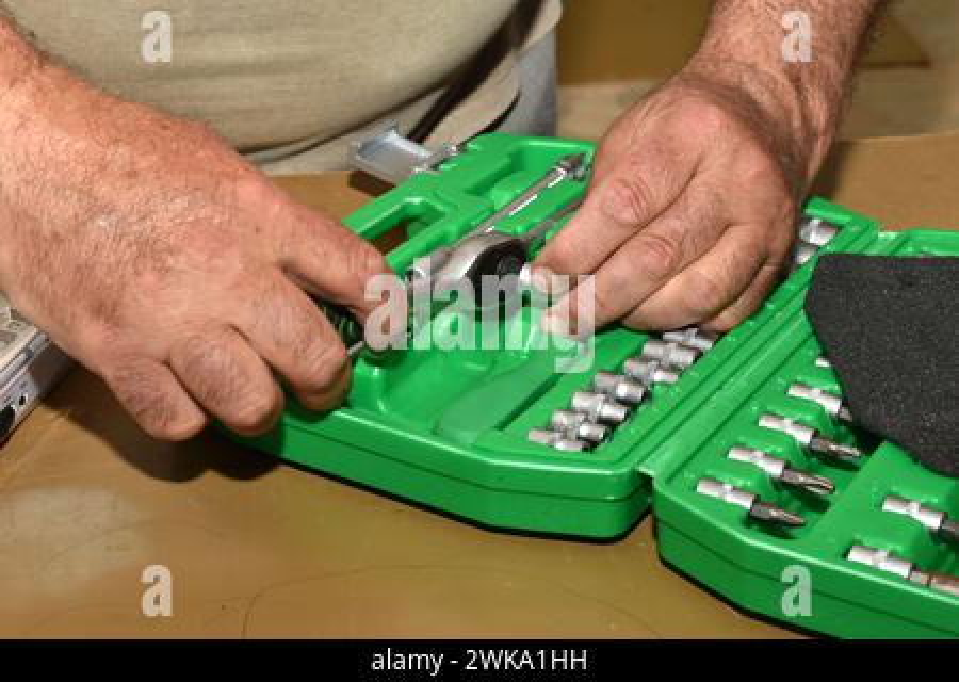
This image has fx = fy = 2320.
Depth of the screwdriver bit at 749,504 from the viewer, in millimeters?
~761 millimetres

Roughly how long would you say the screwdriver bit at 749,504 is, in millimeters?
~37 millimetres

